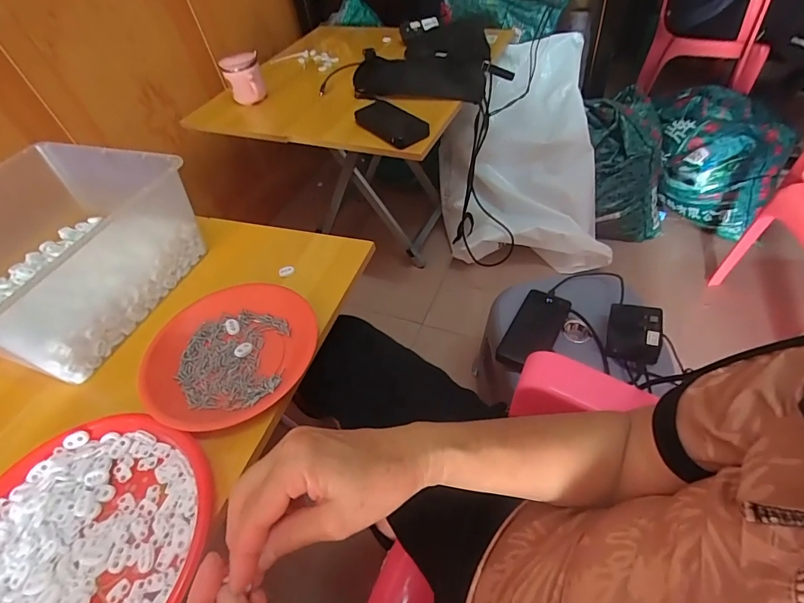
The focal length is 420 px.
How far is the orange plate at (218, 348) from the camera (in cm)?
49.4
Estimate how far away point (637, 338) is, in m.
0.638
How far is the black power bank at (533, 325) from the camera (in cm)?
71.0
